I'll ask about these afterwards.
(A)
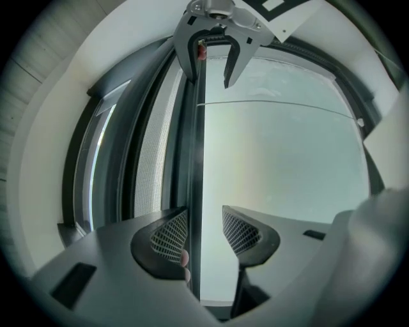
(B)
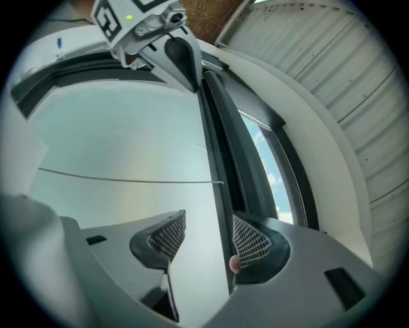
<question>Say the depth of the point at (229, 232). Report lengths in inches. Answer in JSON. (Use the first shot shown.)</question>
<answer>{"value_in": 3.7}</answer>
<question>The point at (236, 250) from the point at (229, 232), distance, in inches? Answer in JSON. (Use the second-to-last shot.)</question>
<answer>{"value_in": 0.9}</answer>
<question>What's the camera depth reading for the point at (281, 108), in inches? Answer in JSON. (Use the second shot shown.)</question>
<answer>{"value_in": 25.4}</answer>
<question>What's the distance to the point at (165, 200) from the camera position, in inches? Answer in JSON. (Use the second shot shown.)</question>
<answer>{"value_in": 6.3}</answer>
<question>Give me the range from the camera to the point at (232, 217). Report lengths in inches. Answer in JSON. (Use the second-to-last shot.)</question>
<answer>{"value_in": 3.6}</answer>
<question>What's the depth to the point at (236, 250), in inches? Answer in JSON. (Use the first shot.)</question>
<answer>{"value_in": 3.2}</answer>
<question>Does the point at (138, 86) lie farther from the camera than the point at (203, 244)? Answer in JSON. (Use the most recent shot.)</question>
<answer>{"value": true}</answer>
